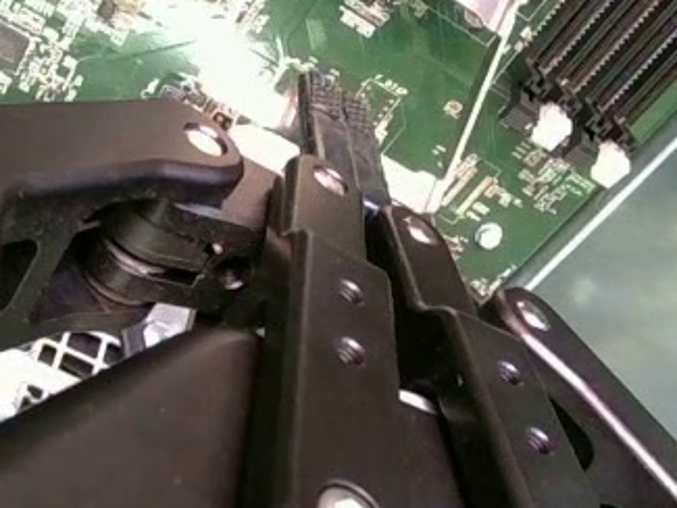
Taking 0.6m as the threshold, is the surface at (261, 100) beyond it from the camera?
no

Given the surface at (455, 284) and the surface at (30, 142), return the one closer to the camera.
the surface at (30, 142)

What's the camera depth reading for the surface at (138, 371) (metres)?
about 0.081m

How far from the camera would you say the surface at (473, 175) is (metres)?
about 0.247m

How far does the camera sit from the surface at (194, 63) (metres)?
about 0.223m

